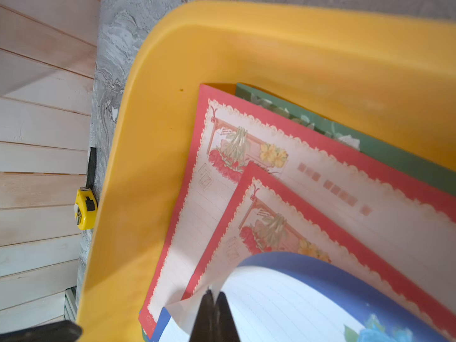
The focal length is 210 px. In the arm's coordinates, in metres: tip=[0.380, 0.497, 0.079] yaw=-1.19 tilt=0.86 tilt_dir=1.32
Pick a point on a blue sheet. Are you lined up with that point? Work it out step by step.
Blue sheet: at (284, 319)
Going straight down, the gripper lands at: (274, 271)
Gap right in the image ~ 0.009 m
Gap up in the image ~ -0.022 m
Image right, in the arm's axes = (cos(yaw), sin(yaw)) = (cos(-1.19), sin(-1.19)) = (0.372, -0.928)
Image up, in the arm's axes = (-sin(yaw), cos(yaw)) = (0.928, 0.372)
Move = gap right * image right + gap up * image up = 0.009 * (0.372, -0.928) + (-0.022) * (0.928, 0.372) = (-0.017, -0.017) m
Target = tip + move = (0.380, 0.497) + (-0.017, -0.017) = (0.363, 0.480) m
Distance to move = sqrt((-0.017)**2 + (-0.017)**2) = 0.024 m
Lined up (within 0.02 m)? 0.024 >= 0.02, so no
